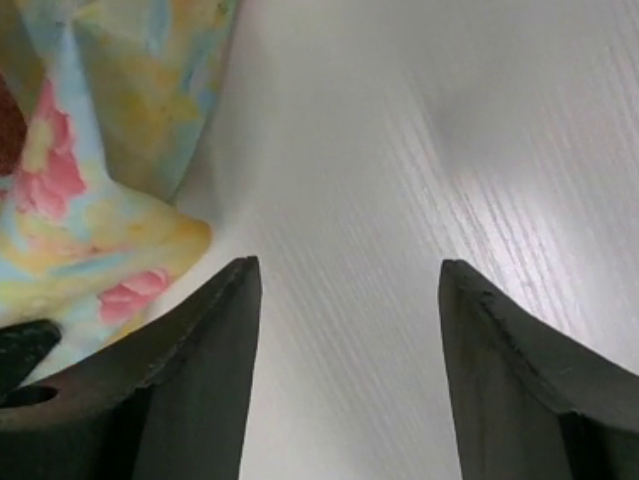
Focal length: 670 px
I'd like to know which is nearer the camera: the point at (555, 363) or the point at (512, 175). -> the point at (555, 363)
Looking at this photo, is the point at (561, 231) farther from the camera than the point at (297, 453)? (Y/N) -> N
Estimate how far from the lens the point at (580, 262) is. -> 0.263 m
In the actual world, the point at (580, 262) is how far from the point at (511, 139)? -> 0.057 m
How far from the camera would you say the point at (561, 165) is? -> 0.257 m
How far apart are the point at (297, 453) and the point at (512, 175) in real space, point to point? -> 0.170 m
